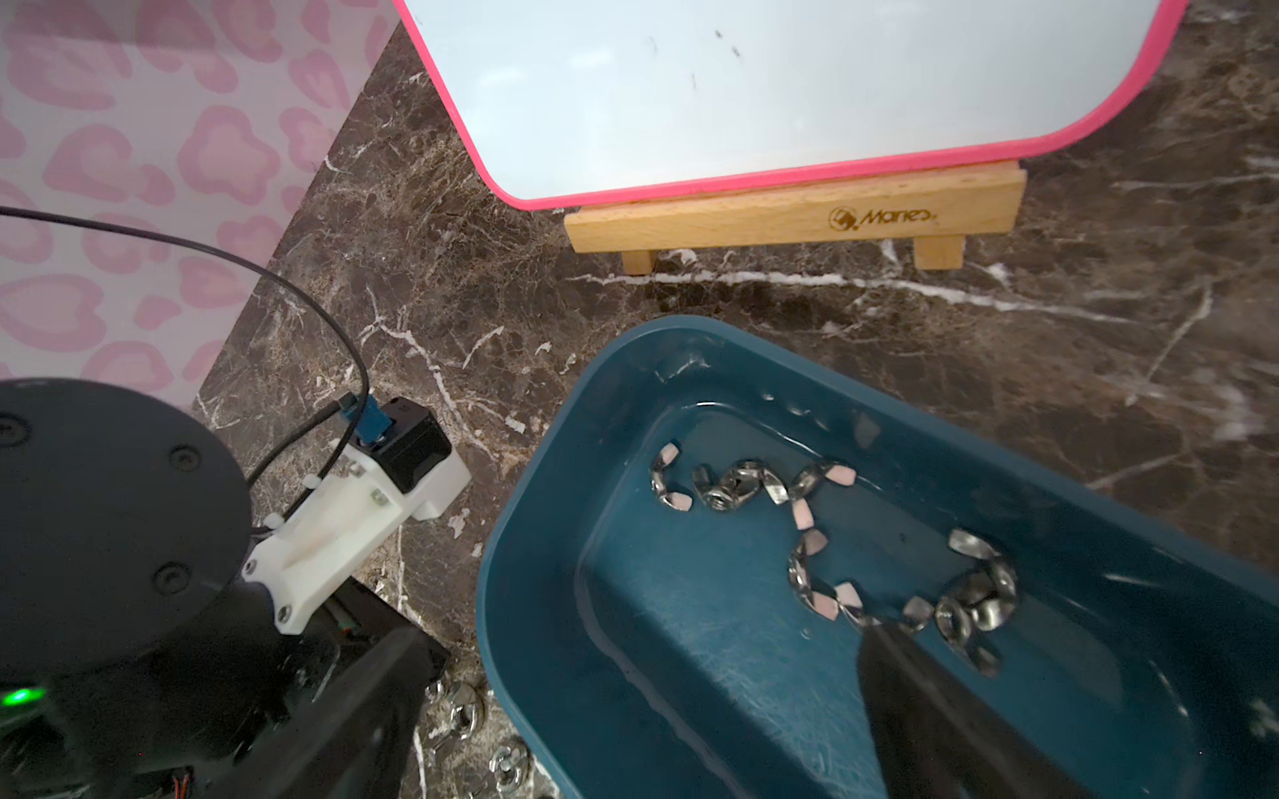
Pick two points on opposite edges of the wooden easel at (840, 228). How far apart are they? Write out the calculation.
Physical span ≈ 18.1 cm
Edges: (623, 253), (1019, 209)
Span in the image = sqrt((1019 - 623)^2 + (253 - 209)^2) = 398 px
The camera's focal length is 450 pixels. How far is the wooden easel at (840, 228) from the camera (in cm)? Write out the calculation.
Depth = focal length * physical span / span in the image = 450 * 18.1 / 398 = 20.5 cm
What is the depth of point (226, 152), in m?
0.478
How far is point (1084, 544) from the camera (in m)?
0.134
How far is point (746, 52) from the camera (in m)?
0.170
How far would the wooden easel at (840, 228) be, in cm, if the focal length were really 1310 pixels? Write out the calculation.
Depth = focal length * physical span / span in the image = 1310 * 18.1 / 398 = 59.6 cm
